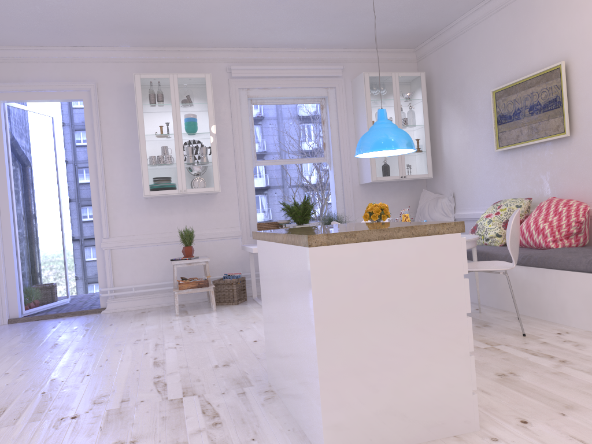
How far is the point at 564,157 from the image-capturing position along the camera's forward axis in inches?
175

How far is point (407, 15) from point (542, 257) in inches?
120

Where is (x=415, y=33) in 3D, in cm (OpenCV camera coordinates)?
(141, -222, 602)

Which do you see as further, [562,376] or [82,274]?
[82,274]

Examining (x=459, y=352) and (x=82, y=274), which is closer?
(x=459, y=352)

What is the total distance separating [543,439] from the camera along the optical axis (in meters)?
1.94

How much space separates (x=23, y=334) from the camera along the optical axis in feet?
15.8

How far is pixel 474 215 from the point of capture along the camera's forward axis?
573 centimetres

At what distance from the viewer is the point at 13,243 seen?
556 centimetres

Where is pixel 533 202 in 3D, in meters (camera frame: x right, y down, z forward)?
(2.25, -0.19, 4.84)

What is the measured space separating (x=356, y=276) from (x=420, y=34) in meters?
4.97

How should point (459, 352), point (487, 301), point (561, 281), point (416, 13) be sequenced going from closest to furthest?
point (459, 352) → point (561, 281) → point (487, 301) → point (416, 13)

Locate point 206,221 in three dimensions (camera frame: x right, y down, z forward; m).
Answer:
(-1.05, -0.01, 6.00)

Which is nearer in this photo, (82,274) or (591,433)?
(591,433)

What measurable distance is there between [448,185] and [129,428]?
4876 mm

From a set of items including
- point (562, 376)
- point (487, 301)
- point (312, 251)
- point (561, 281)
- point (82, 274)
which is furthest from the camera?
point (82, 274)

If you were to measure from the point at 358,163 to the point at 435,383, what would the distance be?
15.3ft

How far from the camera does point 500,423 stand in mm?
2106

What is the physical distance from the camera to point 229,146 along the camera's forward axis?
239 inches

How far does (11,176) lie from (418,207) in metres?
4.80

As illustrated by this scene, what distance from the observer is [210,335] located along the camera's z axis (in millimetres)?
4144

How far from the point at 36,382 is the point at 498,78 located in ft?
15.9

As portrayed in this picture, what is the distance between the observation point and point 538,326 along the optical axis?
361cm
